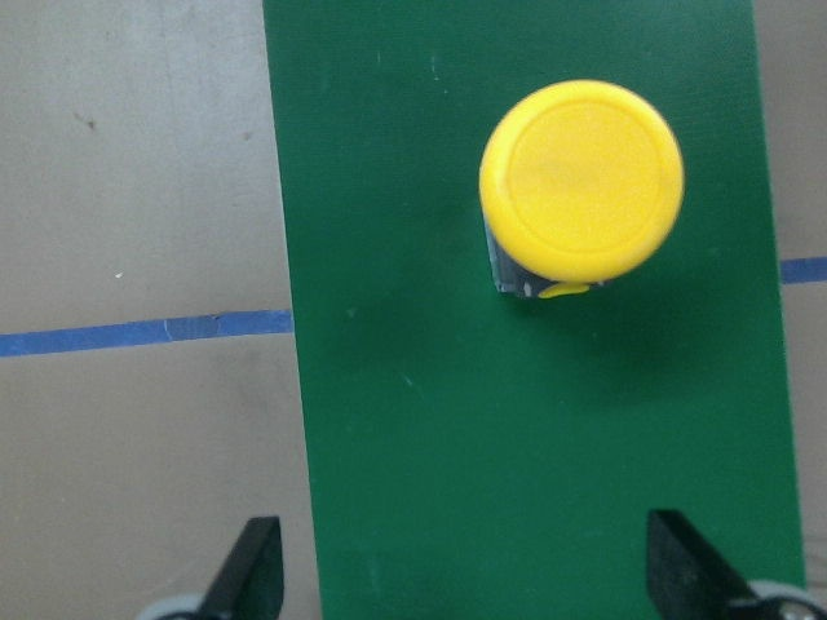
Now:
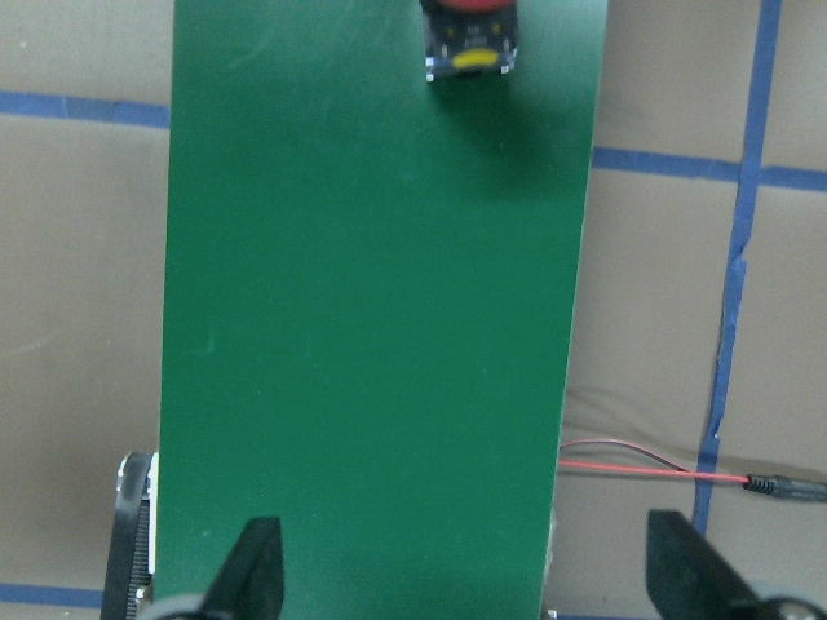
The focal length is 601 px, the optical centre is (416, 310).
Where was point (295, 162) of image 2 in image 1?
[436, 379]
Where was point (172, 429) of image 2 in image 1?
out of view
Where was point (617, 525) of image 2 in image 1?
out of view
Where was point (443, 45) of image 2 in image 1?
moved
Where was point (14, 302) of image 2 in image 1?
[141, 540]
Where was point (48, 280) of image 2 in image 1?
[172, 511]
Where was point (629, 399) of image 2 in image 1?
out of view
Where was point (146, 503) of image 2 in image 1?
out of view
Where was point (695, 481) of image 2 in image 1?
out of view
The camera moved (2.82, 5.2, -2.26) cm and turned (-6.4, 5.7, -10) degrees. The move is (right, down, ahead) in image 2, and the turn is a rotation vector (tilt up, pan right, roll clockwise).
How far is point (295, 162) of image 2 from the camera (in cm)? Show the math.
Match in image 1: (436, 379)
Lens distortion: small
With the camera's turn undone = (436, 379) rotated by (6.4, -5.7, 10) degrees = (370, 309)
Parallax in y = 309 - 162 = 147 px
Pixels from centre = 309 - 310 = -1 px
Depth = (focal length * move down - pixels from centre * move ahead) / parallax = (601 * 5.2 - (-1) * (-2.26)) / 147 = (3125.2 - 2.26) / 147 = 3122.94 / 147 = 21.2 cm
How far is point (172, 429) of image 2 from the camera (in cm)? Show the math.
Match in image 1: out of view, so can't triangulate
Estimated depth ≈ 22.1 cm
